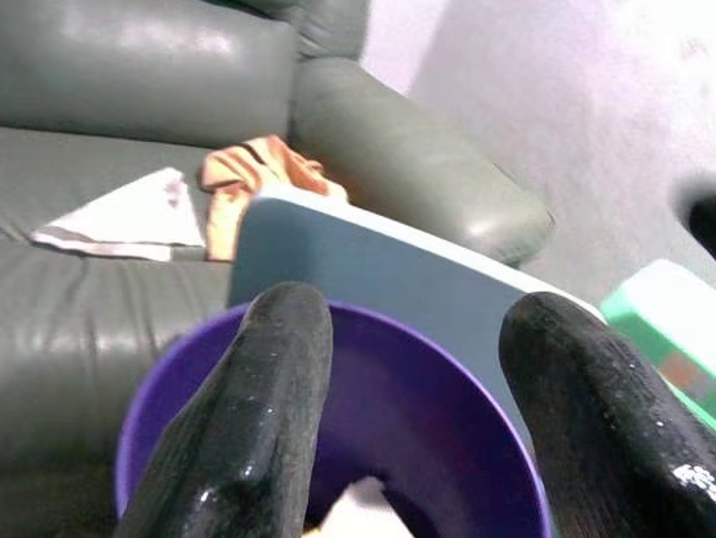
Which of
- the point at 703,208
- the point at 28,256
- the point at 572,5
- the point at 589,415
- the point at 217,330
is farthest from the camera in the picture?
the point at 572,5

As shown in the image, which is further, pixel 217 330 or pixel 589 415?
pixel 217 330

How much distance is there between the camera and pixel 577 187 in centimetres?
109.4

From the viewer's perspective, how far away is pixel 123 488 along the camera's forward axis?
0.283 metres

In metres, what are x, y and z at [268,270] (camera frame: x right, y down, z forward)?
(-0.082, 0.002, 0.491)

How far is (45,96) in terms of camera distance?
32.36 inches

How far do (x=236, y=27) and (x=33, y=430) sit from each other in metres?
0.689

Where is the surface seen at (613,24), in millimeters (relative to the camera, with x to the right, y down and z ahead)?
(506, -485, 1029)

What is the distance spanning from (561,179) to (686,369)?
0.585 m

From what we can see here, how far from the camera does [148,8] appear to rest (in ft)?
2.769

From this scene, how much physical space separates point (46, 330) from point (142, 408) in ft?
0.857

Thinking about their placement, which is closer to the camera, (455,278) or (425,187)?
(455,278)

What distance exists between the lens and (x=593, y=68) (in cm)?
106.4

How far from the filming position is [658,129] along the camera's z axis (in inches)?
37.77

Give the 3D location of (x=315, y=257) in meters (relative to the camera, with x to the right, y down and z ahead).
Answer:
(-0.038, -0.010, 0.479)

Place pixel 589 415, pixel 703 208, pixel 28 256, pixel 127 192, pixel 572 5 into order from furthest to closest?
pixel 572 5, pixel 127 192, pixel 28 256, pixel 703 208, pixel 589 415

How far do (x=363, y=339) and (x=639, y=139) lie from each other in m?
0.810

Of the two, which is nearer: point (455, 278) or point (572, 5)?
point (455, 278)

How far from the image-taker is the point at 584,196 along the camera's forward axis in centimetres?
108.0

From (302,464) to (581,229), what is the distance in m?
1.123

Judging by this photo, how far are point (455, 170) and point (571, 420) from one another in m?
0.805

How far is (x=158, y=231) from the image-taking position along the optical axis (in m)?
0.699

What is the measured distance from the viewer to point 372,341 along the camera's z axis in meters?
0.459
